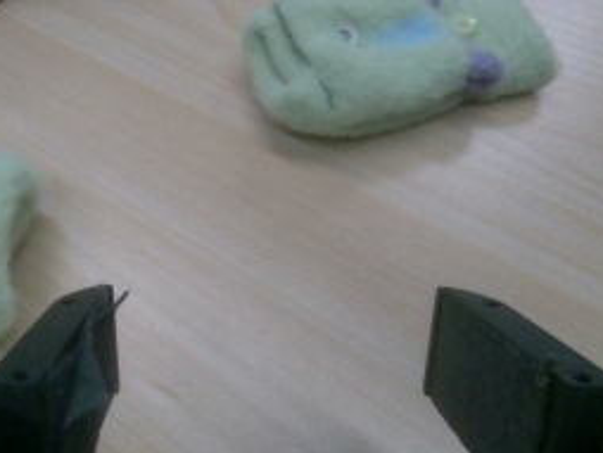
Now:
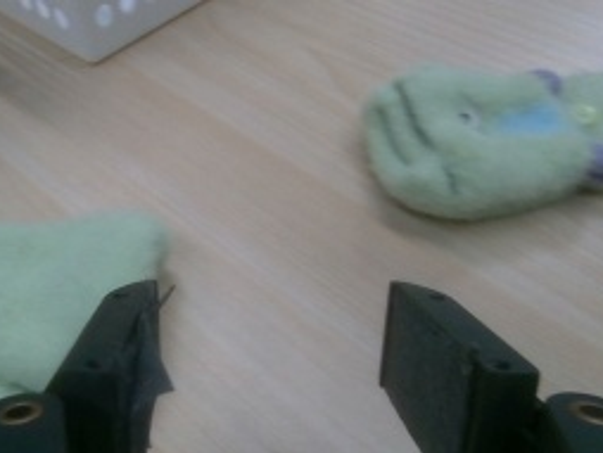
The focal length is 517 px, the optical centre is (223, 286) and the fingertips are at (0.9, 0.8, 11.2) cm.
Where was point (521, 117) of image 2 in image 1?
[399, 29]
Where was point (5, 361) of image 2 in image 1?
out of view
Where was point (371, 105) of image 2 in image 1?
[250, 30]
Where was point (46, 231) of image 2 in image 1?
out of view
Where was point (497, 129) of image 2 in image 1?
[375, 42]
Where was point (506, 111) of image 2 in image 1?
[385, 24]
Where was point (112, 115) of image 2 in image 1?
out of view
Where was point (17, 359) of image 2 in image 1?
out of view
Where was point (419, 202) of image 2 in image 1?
[299, 121]
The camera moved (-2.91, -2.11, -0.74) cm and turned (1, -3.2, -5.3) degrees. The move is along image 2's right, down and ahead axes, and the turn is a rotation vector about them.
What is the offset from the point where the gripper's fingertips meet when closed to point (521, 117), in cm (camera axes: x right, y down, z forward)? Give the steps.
Same point in image 1: (399, 29)
Lens distortion: small
Without the rotation = (399, 29) rotated by (-1, 3.2, 5.3) degrees = (453, 53)
Disparity in x = 453 - 521 = -68 px
Pixels from centre = 453 - 223 = 230 px
Depth = (focal length × move right - pixels from centre × move ahead) / disparity = (517 × (-2.91) - 230 × (-0.74)) / (-68) = (-1504.47 - (-170.2)) / (-68) = -1334.27 / (-68) = 19.6 cm
Right of the camera = (x - centre x) × depth / focal length = (521 - 223) × 19.6 / 517 = 11.3 cm
Down from the camera = (y - centre y) × depth / focal length = (117 - 286) × 19.6 / 517 = -6.4 cm
From the fingertips = (right, down, depth) - fingertips = (11.3, -6.4, 19.6) - (0.9, 0.8, 11.2) = (10.4, -7.2, 8.4) cm
Between the fingers? no
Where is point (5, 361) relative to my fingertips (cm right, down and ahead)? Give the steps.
Same point in image 1: out of view, so can't triangulate
Estimated depth ≈ 15.0 cm
Right of the camera = (x - centre x) × depth / focal length = (5 - 223) × 15.0 / 517 = -6.3 cm
Down from the camera = (y - centre y) × depth / focal length = (361 - 286) × 15.0 / 517 = 2.2 cm
From the fingertips = (right, down, depth) - fingertips = (-6.3, 2.2, 15.0) - (0.9, 0.8, 11.2) = (-7.2, 1.4, 3.8) cm
Between the fingers? no
